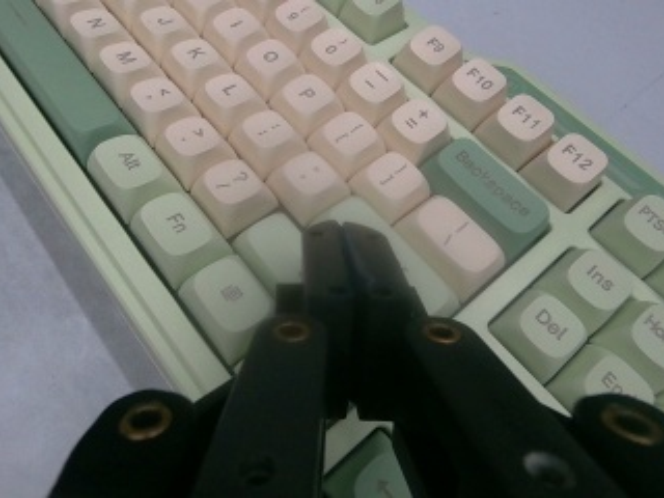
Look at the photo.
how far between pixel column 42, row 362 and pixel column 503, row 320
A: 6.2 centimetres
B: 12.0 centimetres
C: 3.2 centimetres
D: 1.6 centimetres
B
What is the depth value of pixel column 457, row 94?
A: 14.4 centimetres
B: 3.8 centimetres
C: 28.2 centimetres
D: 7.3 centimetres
A
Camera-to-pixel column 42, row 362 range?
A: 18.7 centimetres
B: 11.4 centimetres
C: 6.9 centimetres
B
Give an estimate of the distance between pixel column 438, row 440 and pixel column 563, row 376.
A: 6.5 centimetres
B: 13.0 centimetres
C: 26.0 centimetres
A
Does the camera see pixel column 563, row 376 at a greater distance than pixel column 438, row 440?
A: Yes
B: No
A
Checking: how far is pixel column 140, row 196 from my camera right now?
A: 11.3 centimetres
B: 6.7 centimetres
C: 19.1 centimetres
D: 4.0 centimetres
A
